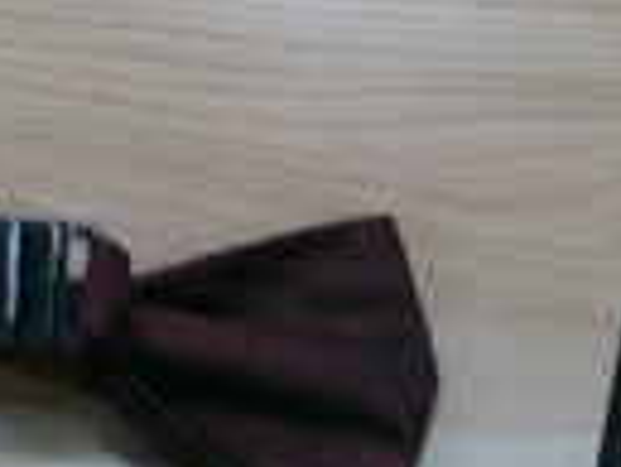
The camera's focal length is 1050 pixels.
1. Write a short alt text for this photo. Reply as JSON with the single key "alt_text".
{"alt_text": "Blurry close-up of a dark maroon piece of fabric, gathered at one end, on a light wood-grain surface"}
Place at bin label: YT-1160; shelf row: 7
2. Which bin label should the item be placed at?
YT-1160
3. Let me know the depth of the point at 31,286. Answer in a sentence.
Along the camera's viewing axis, the point at 31,286 is 151 millimetres out.
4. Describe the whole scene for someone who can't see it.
A dark maroon piece of fabric, gathered at its left end and fanning out to the right, lies on a pale surface with a wood-grain pattern. At the left edge it meets something dark with lighter stripes, and a dark shape shows at the lower right edge. The picture is rather blurry.
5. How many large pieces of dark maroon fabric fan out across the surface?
There is one large piece of dark maroon fabric.
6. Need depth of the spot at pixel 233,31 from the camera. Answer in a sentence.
Seen from the camera, the spot at pixel 233,31 lies at a depth of 214 millimetres.
